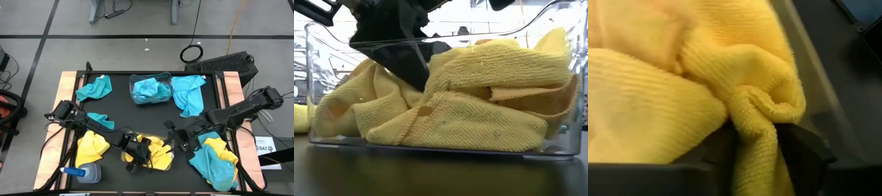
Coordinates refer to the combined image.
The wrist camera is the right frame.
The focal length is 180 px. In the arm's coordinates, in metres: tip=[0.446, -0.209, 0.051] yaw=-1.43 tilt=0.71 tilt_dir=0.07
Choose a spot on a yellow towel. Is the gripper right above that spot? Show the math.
Yellow towel: pixel (756, 120)
Going straight down, the gripper lands at: (757, 130)
Gap right in the picture ~ -0.003 m
Gap up in the picture ~ 0.001 m
Picture right, in the arm's axes = (cos(yaw), sin(yaw)) = (cos(-1.43), sin(-1.43)) = (0.140, -0.990)
Picture up, in the arm's axes = (-sin(yaw), cos(yaw)) = (0.990, 0.140)
Move = gap right * picture right + gap up * picture up = -0.003 * (0.140, -0.990) + 0.001 * (0.990, 0.140) = (0.001, 0.003) m
Goal = tip + move = (0.446, -0.209) + (0.001, 0.003) = (0.447, -0.206) m
Length of the move = sqrt(0.001**2 + 0.003**2) = 0.003 m
Lined up (within 0.02 m)? 0.003 < 0.02, so yes
